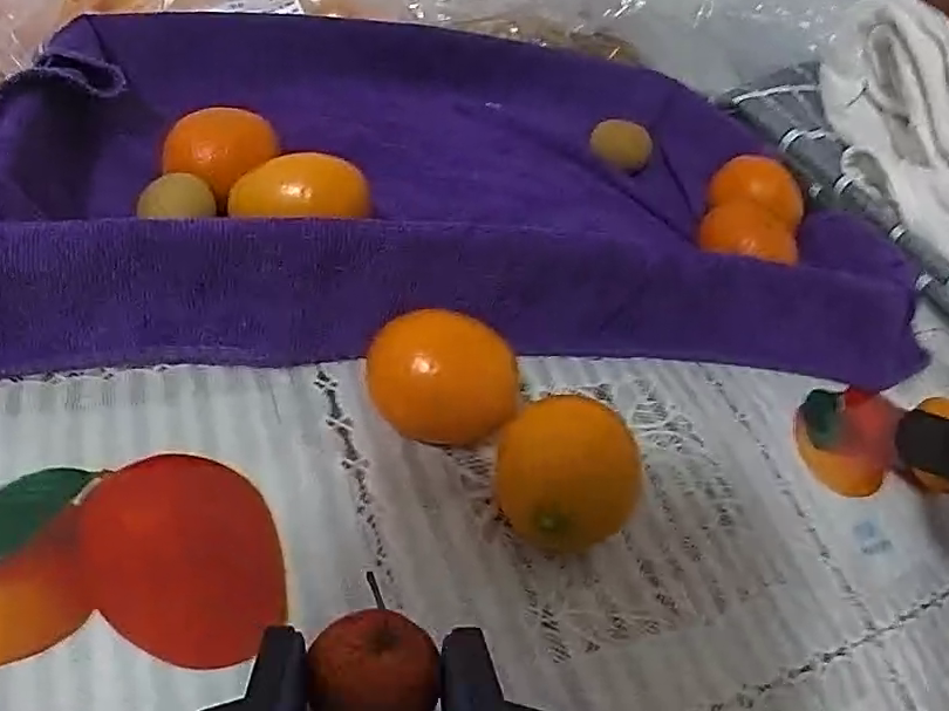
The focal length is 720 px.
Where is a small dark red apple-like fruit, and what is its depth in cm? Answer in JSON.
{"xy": [371, 660], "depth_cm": 11.1}
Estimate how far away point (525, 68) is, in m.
0.325
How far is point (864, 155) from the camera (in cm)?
31.5
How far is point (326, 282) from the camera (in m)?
0.172
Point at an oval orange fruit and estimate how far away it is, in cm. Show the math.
Location: (437, 369)
Edges: (366, 377), (518, 377)
Apparent span = 518 - 366 = 152 px
True span ≈ 3.5 cm
Depth = focal length · true span / apparent span = 720 · 3.5 / 152 = 16.6 cm
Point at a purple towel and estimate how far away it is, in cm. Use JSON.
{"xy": [20, 264], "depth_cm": 14.9}
